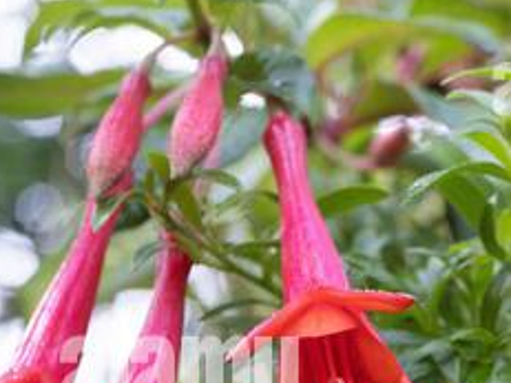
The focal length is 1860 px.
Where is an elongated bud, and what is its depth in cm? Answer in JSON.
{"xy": [200, 116], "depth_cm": 28.2}
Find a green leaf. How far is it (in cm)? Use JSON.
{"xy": [383, 34], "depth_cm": 36.7}
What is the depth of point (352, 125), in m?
0.379
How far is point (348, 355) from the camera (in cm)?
27.6
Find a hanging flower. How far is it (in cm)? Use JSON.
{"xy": [43, 355], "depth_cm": 28.9}
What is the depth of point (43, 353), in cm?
28.9
